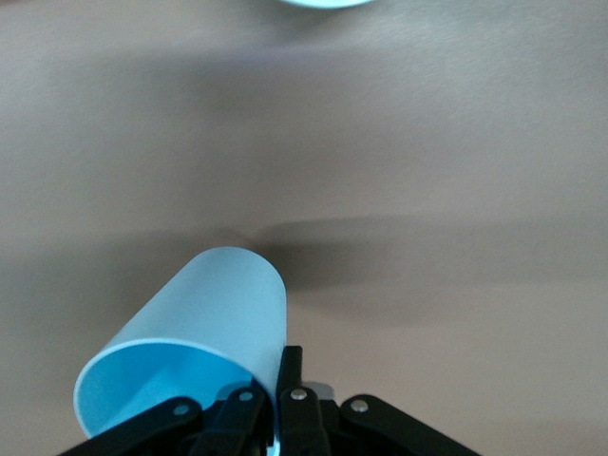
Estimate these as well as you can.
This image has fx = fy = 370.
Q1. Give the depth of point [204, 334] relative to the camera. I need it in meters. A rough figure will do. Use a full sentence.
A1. Along the camera's viewing axis, point [204, 334] is 0.12 m out.

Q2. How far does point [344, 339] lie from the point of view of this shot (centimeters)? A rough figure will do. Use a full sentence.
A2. Looking through the camera, point [344, 339] is about 25 cm away.

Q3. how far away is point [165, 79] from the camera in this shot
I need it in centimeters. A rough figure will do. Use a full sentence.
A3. The camera sees point [165, 79] at a depth of 19 cm.

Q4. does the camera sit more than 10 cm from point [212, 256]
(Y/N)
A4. Y.

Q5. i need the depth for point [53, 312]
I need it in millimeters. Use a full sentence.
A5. The depth of point [53, 312] is 253 mm.

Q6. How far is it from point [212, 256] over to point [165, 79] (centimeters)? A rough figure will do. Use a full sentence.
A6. The distance of point [212, 256] from point [165, 79] is about 9 cm.

